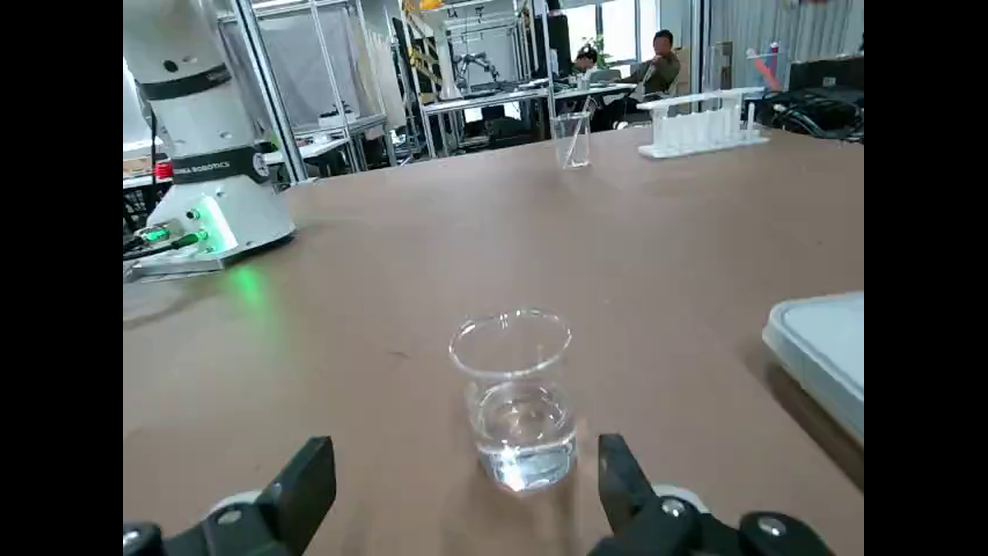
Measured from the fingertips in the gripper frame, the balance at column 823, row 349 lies 6.9 in right, 0.4 in up and 2.8 in forward.
